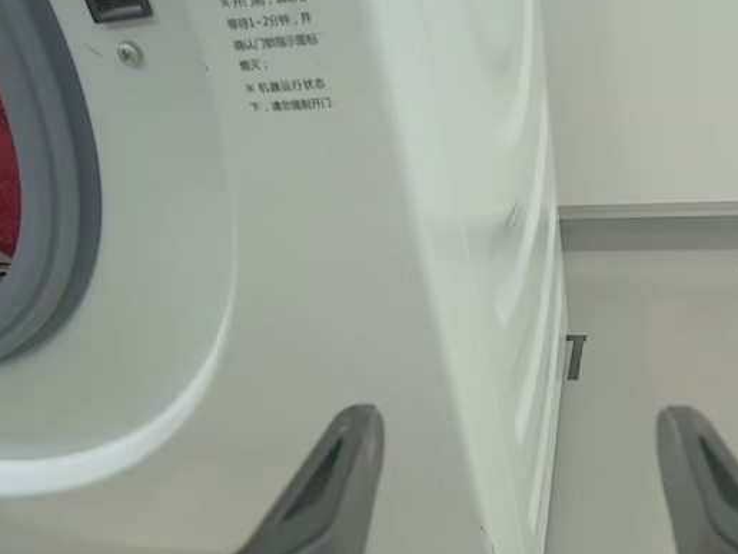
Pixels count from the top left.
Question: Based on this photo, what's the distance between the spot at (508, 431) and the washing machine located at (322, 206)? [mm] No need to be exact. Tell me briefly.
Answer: ~197 millimeters

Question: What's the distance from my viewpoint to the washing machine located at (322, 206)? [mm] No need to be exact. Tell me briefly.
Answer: Around 275 millimeters.

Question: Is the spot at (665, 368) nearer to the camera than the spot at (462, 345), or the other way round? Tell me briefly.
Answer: The spot at (462, 345) is closer.

